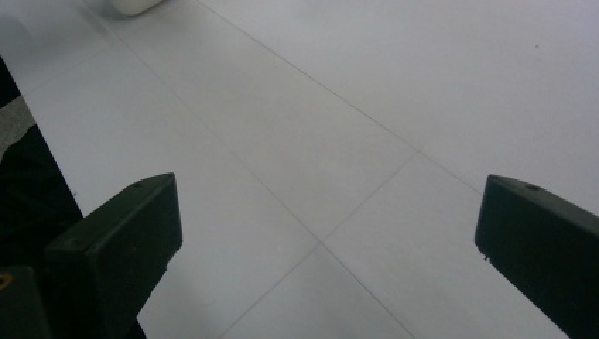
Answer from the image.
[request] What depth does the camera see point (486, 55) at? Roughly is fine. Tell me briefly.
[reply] The scene depth at point (486, 55) is 248 mm.
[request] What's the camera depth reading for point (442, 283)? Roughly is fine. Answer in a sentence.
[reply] The estimated depth of point (442, 283) from the camera is 169 mm.
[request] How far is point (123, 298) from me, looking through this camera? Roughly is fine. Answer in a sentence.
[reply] In this image, the depth of point (123, 298) is roughly 65 mm.
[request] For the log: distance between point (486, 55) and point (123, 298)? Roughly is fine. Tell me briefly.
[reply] The distance from point (486, 55) to point (123, 298) is 290 mm.
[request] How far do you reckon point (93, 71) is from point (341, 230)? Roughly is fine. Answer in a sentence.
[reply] The direct distance between point (93, 71) and point (341, 230) works out to 289 mm.
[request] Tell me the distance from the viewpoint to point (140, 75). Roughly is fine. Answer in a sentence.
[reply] From the viewpoint of this photo, point (140, 75) is 291 mm away.
